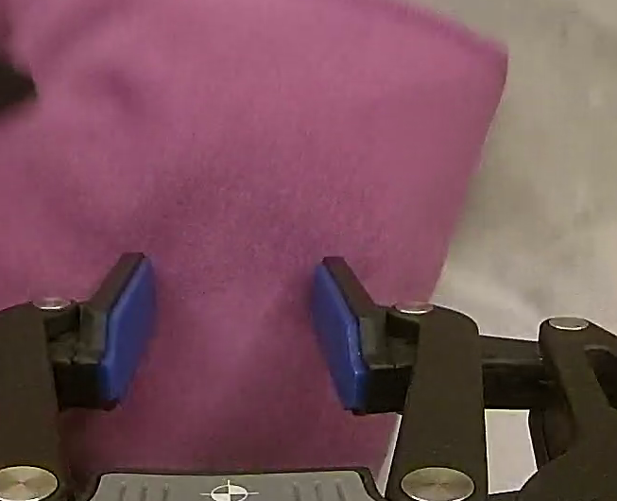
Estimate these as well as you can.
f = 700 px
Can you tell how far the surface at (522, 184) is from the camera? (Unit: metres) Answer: 0.355 metres
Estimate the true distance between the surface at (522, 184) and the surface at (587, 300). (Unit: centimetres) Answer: 7.6 centimetres
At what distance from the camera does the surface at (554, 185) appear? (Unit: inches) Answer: 14.1 inches
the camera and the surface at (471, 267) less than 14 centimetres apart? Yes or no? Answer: no
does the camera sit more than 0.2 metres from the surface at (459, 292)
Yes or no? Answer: yes
